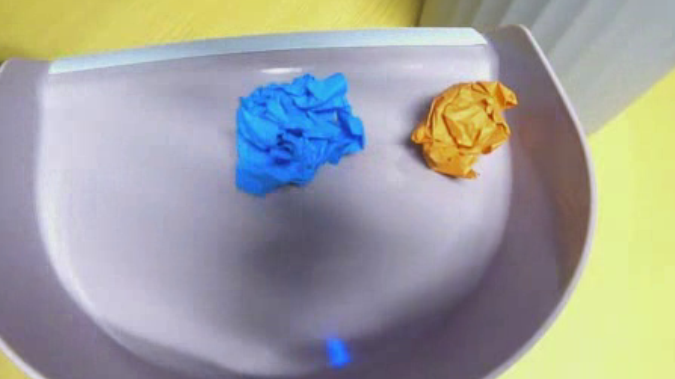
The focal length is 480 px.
When passing the lilac dustpan at (145, 242) over to the crumpled blue paper ball at (296, 133), does the object travel rightward in the photo?
yes
A hand reaching in from which edge of the photo is more likely to knock the lilac dustpan at (145, 242), right or left?
left
